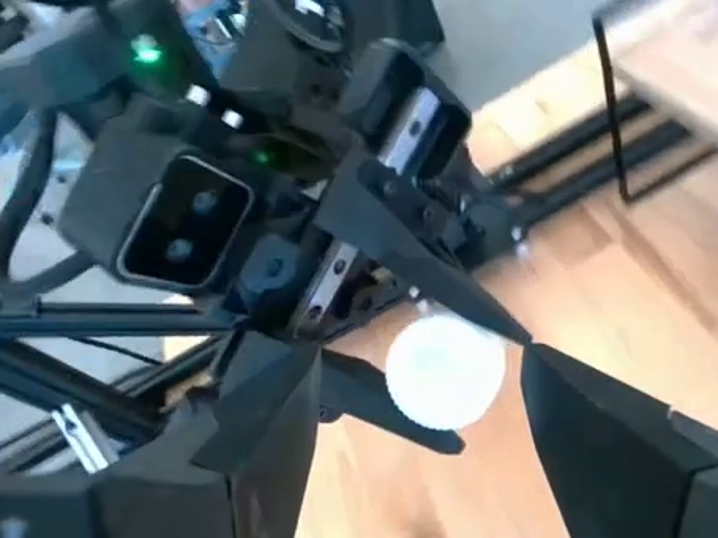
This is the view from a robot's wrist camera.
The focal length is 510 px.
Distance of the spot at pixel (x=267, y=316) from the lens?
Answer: Looks like 19.9 cm.
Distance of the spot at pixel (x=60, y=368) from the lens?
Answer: Looks like 44.1 cm.
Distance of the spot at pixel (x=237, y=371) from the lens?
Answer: Looks like 17.5 cm.
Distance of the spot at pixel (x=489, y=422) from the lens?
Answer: Looks like 39.2 cm.
